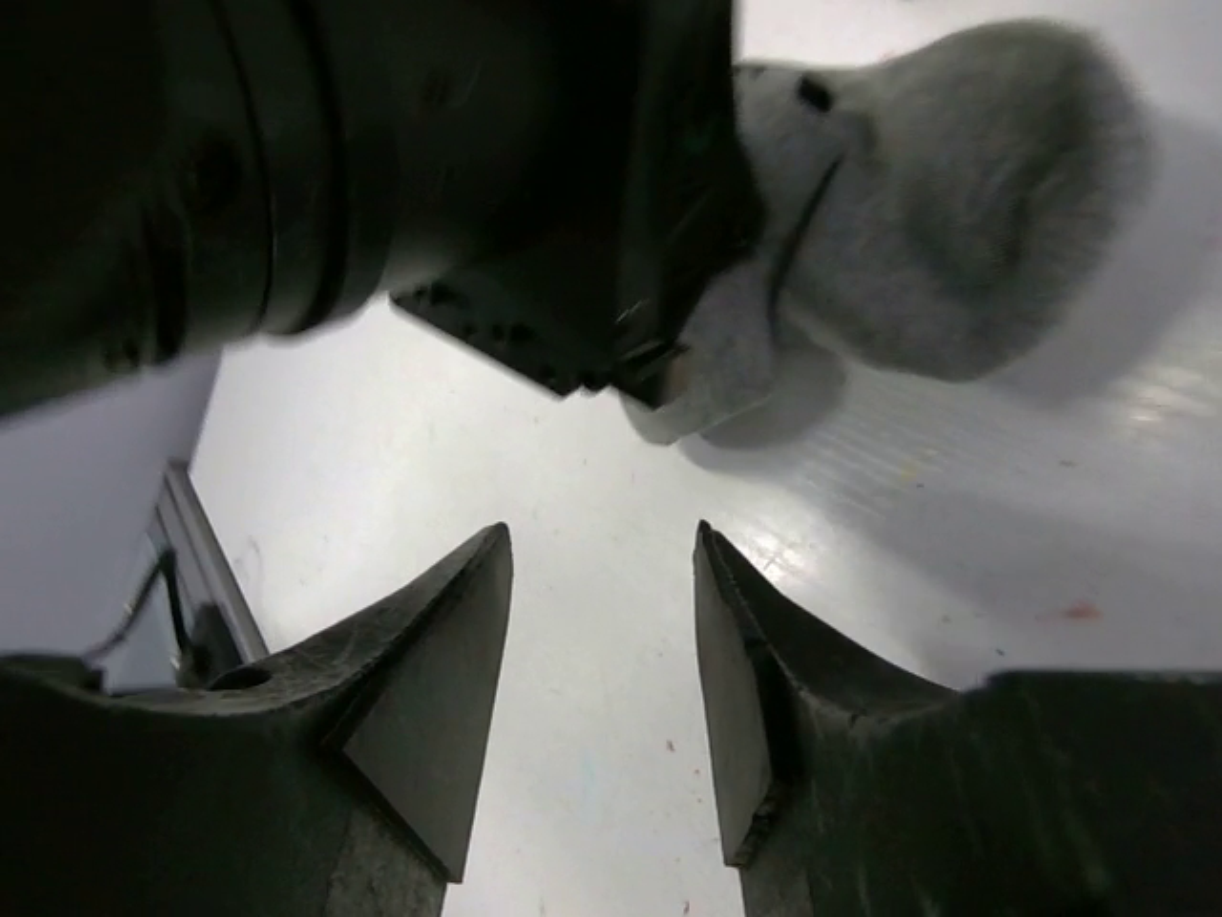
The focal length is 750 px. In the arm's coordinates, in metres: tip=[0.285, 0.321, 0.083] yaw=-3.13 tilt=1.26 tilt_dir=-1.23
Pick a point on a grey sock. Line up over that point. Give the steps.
Grey sock: pixel (955, 213)
Going straight down, the gripper lands at: (803, 571)
Offset right in the picture ≈ 0.057 m
Offset up in the picture ≈ 0.072 m
Picture right, in the arm's axes = (cos(yaw), sin(yaw)) = (cos(-3.13), sin(-3.13)) = (-1.000, -0.012)
Picture up, in the arm's axes = (-sin(yaw), cos(yaw)) = (0.012, -1.000)
Move = offset right * picture right + offset up * picture up = 0.057 * (-1.000, -0.012) + 0.072 * (0.012, -1.000) = (-0.056, -0.073) m
New position = tip + move = (0.285, 0.321) + (-0.056, -0.073) = (0.229, 0.248) m
Distance to move = sqrt((-0.056)^2 + (-0.073)^2) = 0.092 m
Lined up to begin with (within 0.02 m)? 0.092 >= 0.02, so no
